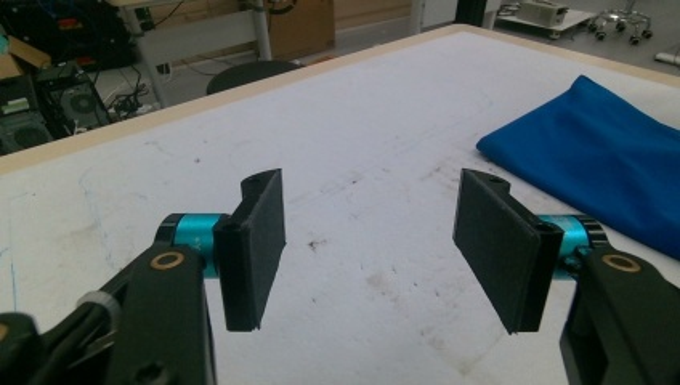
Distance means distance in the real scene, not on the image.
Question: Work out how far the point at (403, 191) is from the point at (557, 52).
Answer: I get 44.1 cm.

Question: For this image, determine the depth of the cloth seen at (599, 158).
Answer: About 30.3 cm from the camera.

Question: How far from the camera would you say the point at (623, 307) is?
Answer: 5.8 cm from the camera.

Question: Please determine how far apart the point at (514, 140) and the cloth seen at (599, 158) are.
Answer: Close to 7.0 cm.

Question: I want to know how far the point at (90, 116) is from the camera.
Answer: Depth: 141.8 cm.

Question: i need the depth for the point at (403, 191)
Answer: 28.7 cm, roughly.

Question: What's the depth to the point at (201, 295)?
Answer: Depth: 6.1 cm.

